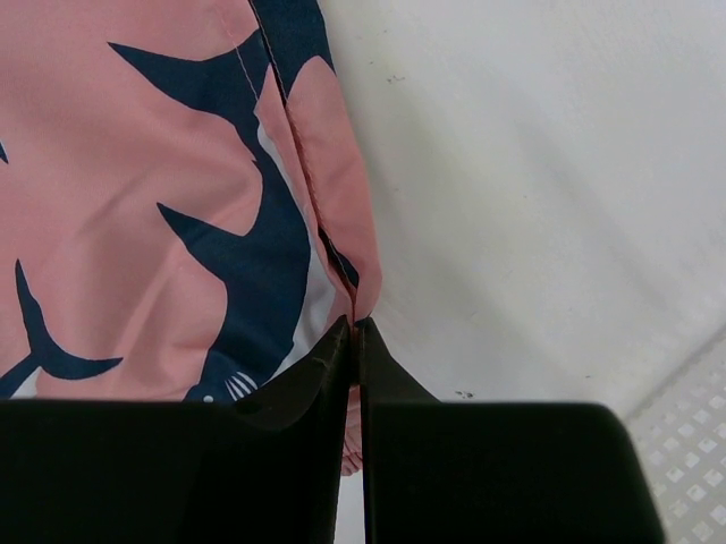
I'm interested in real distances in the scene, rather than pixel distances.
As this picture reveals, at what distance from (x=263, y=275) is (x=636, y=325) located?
0.20m

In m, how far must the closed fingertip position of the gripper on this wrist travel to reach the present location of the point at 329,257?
0.04

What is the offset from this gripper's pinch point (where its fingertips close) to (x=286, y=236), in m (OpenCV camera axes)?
(-0.027, -0.033, 0.025)

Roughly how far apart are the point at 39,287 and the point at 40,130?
0.06m

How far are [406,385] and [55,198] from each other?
147mm

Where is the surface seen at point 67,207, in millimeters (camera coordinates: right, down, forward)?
(-110, -23, 161)

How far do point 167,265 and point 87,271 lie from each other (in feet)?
0.09

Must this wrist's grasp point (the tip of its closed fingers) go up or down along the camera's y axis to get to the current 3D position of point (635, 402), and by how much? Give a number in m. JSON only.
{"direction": "down", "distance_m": 0.057}

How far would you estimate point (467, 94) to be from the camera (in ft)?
0.59

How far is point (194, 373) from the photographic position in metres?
0.19

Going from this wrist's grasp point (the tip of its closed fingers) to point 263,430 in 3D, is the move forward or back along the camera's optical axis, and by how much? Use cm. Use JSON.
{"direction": "back", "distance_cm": 10.7}

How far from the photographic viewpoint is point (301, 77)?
6.14 inches

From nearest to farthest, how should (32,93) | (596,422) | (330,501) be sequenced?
(596,422) < (330,501) < (32,93)

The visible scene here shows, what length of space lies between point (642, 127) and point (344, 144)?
14.1cm

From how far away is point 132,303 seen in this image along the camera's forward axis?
17.7 cm

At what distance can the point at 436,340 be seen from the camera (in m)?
0.22

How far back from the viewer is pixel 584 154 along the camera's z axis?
0.20m

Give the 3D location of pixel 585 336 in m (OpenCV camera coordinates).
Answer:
(0.115, 0.035, 0.239)

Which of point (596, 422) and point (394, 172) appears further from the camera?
point (394, 172)

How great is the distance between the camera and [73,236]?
0.537 feet

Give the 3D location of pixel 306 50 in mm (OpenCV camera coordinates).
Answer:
(-22, -77, 154)

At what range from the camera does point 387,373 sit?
9.6 centimetres

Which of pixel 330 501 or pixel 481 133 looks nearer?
pixel 330 501

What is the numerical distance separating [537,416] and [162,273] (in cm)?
17.0

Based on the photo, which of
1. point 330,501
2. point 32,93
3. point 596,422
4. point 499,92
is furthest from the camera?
point 499,92

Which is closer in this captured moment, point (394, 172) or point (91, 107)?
point (91, 107)

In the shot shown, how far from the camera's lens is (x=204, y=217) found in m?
0.17
